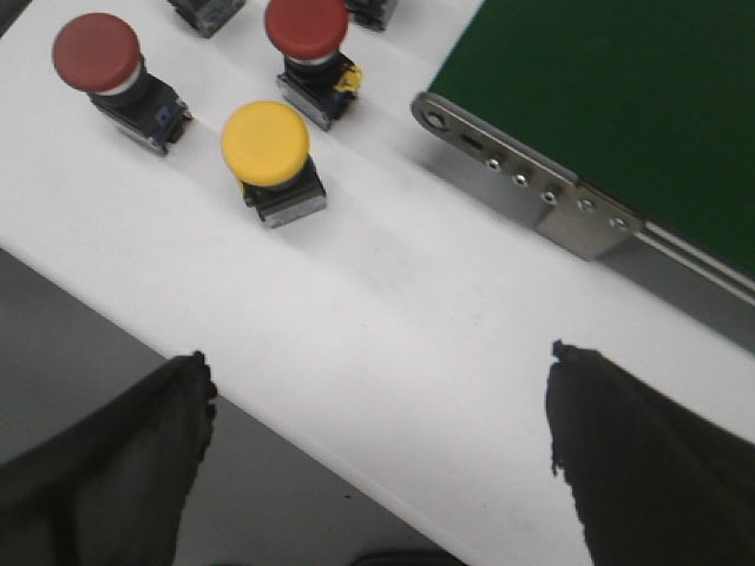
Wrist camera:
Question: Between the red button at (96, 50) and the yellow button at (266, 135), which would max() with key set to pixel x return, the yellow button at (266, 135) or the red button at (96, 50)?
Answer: The yellow button

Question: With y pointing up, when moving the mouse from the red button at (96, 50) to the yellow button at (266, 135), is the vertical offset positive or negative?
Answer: Negative

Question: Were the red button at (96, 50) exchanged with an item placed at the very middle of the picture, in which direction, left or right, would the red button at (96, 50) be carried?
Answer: Right

